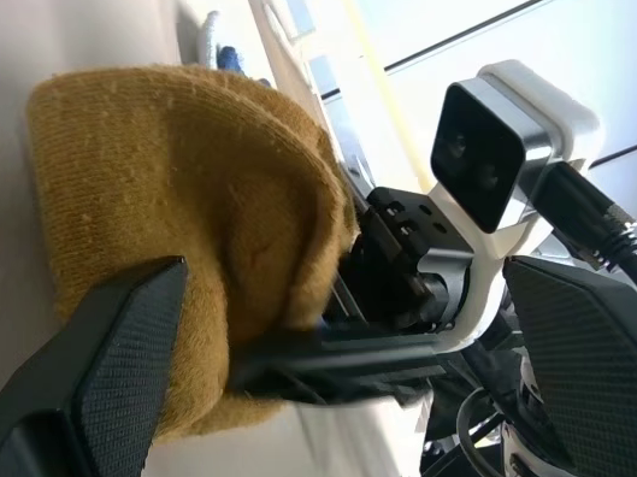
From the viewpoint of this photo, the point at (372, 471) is 11.3 inches away.
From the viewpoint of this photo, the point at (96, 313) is 2.8 inches away.
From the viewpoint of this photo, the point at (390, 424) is 14.3 inches away.
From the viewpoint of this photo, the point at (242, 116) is 4.1 inches away.
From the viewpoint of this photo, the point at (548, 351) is 3.4 inches away.
